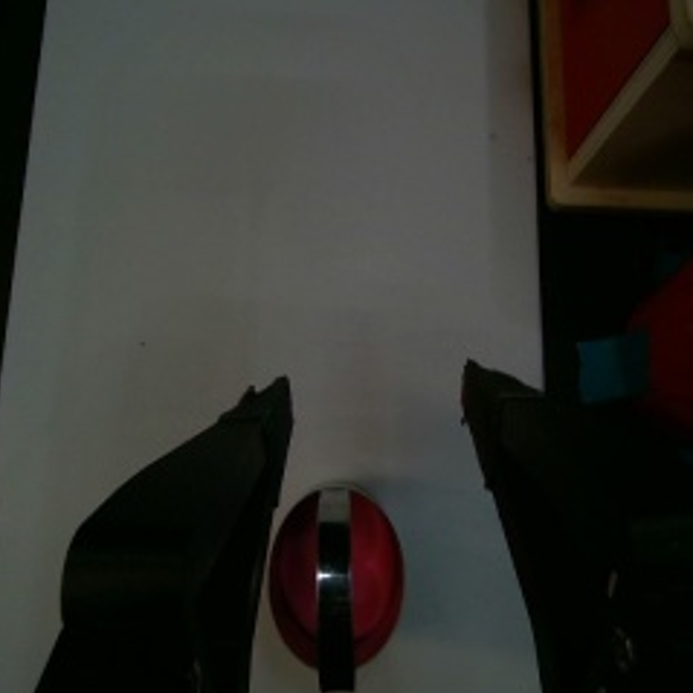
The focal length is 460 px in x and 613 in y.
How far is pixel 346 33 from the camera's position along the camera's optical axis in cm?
23.1

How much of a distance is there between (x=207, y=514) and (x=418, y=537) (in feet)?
0.45

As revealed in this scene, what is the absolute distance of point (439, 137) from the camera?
0.732ft

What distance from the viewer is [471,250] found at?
21.5 cm

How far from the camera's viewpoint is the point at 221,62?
9.01 inches

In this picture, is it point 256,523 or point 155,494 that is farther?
point 256,523

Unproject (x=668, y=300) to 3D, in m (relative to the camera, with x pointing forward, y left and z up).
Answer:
(0.183, -0.132, 0.014)

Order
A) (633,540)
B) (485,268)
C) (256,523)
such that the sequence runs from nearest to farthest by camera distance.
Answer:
(633,540)
(256,523)
(485,268)

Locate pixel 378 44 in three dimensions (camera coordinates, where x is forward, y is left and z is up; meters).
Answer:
(0.230, -0.016, 0.116)

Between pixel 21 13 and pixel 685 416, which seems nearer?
pixel 685 416

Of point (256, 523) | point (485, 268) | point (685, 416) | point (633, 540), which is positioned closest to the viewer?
point (633, 540)

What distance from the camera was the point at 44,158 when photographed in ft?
0.73

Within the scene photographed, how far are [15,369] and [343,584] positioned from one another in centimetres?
17.6

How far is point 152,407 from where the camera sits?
0.675 feet

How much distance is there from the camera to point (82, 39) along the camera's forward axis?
0.757 ft

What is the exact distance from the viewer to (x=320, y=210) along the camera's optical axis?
0.716ft

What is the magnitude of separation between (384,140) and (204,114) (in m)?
0.09

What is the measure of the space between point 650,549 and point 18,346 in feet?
0.80

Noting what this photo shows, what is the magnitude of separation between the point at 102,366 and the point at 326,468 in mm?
108

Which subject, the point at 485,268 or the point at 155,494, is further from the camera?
the point at 485,268

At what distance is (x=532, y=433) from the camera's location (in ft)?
0.33

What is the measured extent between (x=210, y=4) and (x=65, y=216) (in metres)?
0.11

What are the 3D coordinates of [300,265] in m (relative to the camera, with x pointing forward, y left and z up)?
(0.215, 0.022, 0.029)
